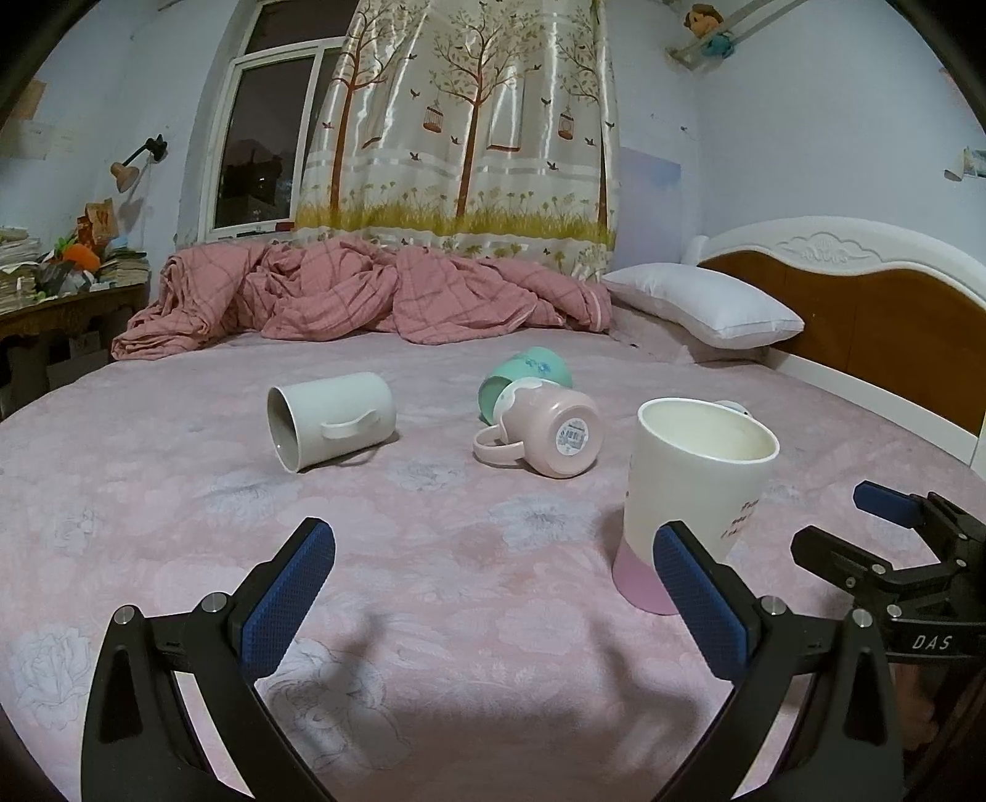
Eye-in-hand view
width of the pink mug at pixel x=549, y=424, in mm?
108
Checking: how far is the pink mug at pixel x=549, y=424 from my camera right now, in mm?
315
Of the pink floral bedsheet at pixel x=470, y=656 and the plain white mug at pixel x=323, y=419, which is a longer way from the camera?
plain white mug
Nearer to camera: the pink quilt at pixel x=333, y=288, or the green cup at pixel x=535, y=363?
green cup
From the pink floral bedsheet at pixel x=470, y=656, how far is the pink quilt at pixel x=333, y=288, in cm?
95.3
